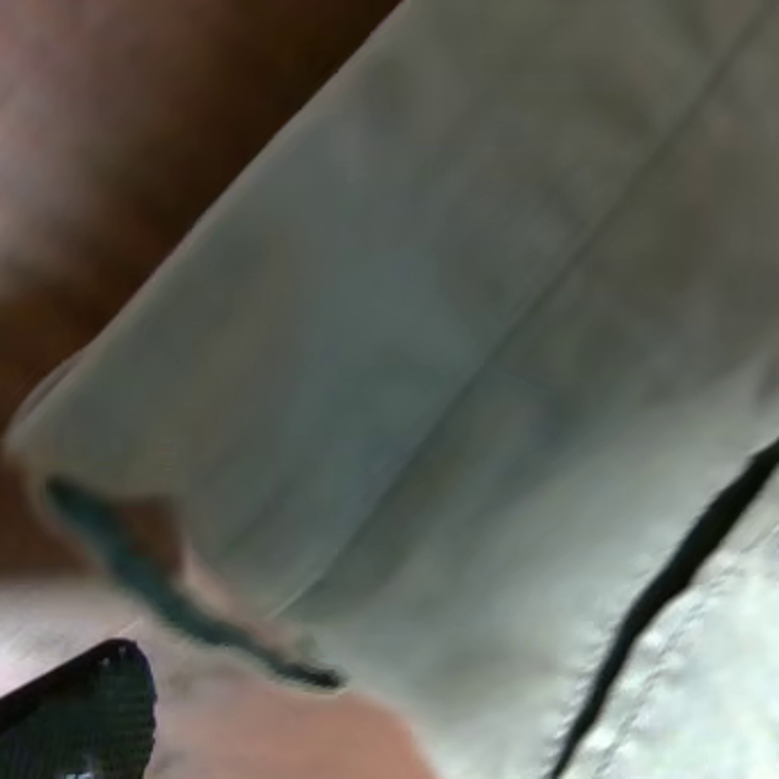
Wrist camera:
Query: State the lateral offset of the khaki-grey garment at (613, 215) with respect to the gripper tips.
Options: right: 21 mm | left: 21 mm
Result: right: 21 mm
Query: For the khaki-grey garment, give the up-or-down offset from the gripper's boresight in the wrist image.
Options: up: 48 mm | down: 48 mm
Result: up: 48 mm
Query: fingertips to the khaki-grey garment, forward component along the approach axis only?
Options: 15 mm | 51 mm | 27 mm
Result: 51 mm
